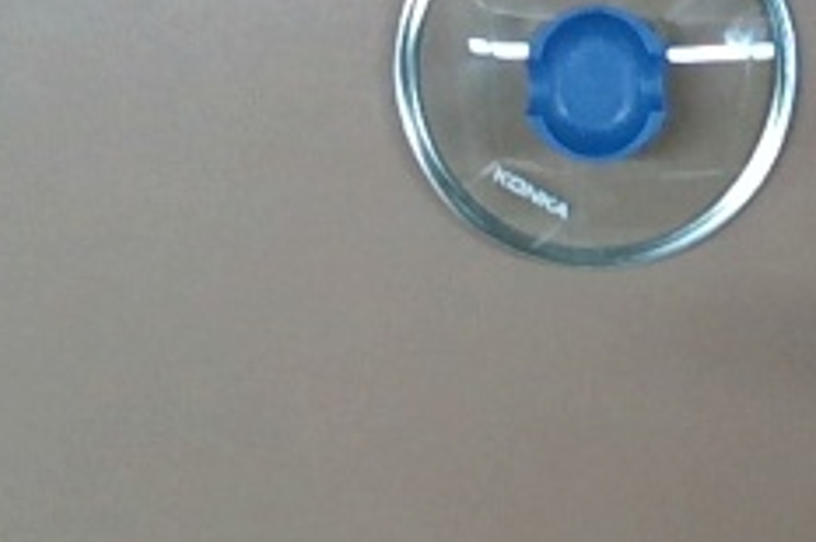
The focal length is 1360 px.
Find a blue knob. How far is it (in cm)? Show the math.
Position in the image: (597, 61)
Endpoints: (597, 5), (597, 159)
Span in pixels = 159 - 5 = 154 px
True span: about 6.1 cm
Depth = focal length * true span / span in pixels = 1360 * 6.1 / 154 = 53.9 cm
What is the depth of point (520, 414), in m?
0.623
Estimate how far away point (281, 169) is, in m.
0.601
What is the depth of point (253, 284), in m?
0.611
